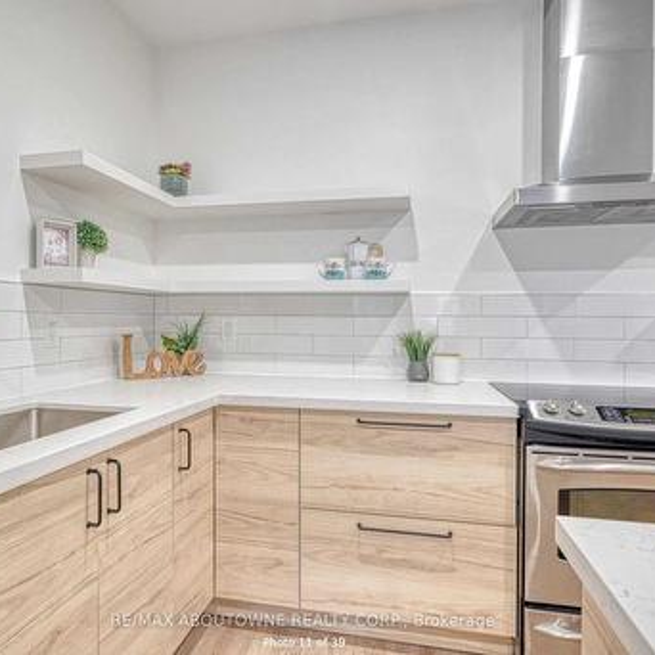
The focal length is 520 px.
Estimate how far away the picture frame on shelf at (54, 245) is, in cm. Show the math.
Opposite edges: (56, 219), (56, 267)
Real size ≈ 17.2 cm
Size in pixels = 267 - 219 = 48 px
Depth = focal length * real size / size in pixels = 520 * 17.2 / 48 = 186.3 cm
